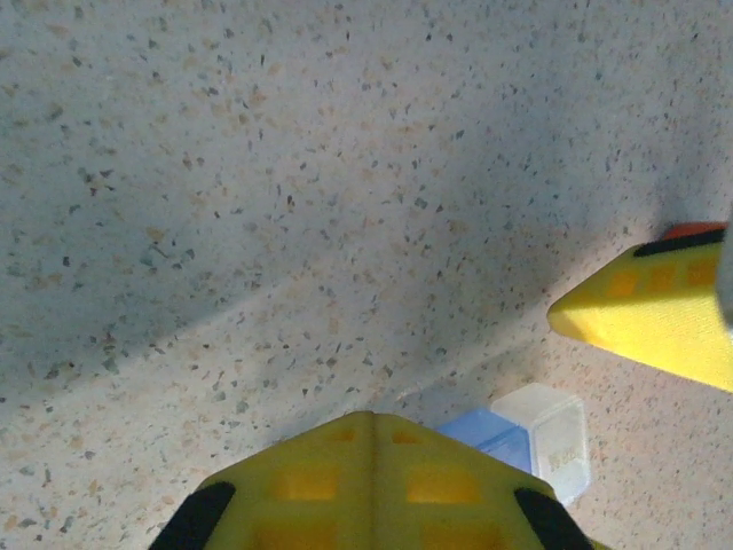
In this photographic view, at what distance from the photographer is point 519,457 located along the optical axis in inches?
5.95

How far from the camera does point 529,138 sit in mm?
167

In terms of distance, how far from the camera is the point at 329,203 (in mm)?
132

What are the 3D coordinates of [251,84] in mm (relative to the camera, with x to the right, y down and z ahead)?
(-31, -51, 119)

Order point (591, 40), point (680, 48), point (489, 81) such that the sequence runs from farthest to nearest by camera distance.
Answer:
point (680, 48) > point (591, 40) > point (489, 81)

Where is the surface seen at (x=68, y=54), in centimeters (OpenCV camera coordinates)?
(-6.7, -5.0, 10.0)

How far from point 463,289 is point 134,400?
10.8cm

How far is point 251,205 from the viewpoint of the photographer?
0.122 meters

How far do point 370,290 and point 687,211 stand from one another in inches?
7.16

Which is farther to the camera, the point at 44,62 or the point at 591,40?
the point at 591,40

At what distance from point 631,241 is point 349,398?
0.151 m

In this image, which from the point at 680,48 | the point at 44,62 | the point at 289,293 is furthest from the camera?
the point at 680,48

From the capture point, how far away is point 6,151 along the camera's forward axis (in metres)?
0.096

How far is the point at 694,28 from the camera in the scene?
0.209 metres

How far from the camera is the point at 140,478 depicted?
116 millimetres

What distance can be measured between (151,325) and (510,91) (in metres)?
0.141

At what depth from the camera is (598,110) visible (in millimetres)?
184

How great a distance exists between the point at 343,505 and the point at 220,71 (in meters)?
0.106

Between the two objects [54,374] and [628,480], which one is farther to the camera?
[628,480]

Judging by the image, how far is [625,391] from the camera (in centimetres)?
21.2

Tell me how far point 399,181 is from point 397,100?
0.083 feet

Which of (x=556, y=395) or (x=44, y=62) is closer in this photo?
(x=44, y=62)

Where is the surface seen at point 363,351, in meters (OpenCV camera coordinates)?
(-0.001, 0.025, 0.143)
